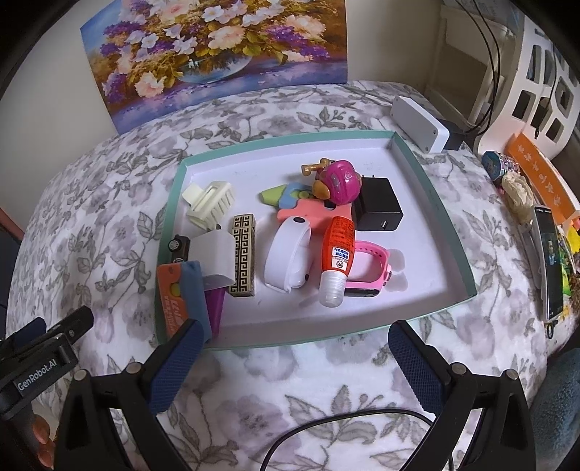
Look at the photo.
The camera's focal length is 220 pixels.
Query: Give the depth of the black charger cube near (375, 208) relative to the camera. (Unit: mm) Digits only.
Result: 193
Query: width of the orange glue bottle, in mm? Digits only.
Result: 24
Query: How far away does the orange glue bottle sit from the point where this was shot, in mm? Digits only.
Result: 174
